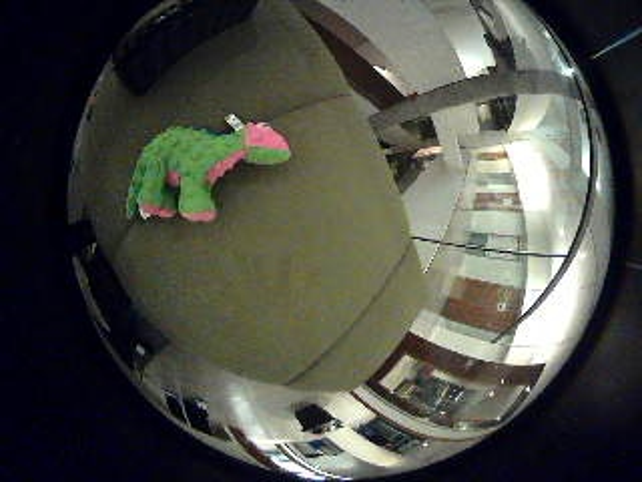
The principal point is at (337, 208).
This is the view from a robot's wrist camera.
The point at 251,233 is how far from the camera? In m, please. Number only.
=> 0.23
The point at 265,280 is how far from the camera? In m, please. Number only.
=> 0.25
The point at 472,185 is how far from the camera? In m, please. Number only.
=> 3.24
The point at 398,85 is how far from the camera? In m, please. Number only.
=> 3.67
